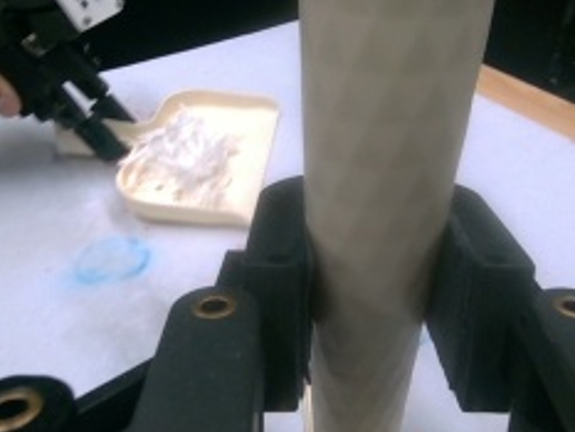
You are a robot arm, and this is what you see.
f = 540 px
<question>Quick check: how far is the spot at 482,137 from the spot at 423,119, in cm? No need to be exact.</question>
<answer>44 cm.</answer>
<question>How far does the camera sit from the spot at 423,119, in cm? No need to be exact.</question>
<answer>7 cm.</answer>
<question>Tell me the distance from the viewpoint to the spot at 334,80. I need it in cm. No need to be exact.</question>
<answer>7 cm.</answer>
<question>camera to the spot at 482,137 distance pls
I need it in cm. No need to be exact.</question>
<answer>48 cm.</answer>
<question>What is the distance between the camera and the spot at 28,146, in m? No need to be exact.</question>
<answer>0.49 m.</answer>
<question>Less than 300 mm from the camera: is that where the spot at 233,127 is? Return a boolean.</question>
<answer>False</answer>
